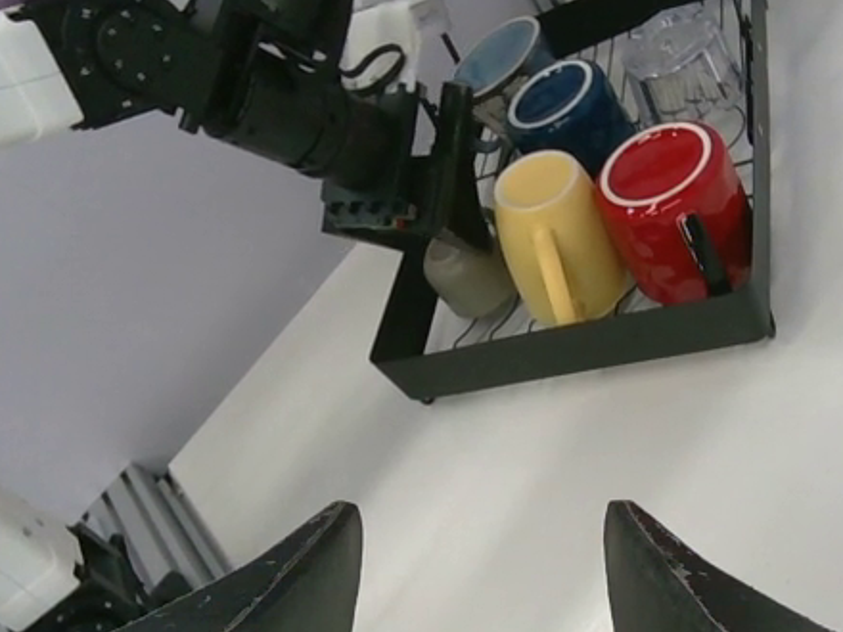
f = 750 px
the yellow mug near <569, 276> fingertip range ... 367 mm
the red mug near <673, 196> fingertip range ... 337 mm
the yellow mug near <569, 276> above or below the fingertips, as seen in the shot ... above
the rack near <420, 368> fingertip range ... 410 mm
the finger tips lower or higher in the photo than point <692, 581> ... higher
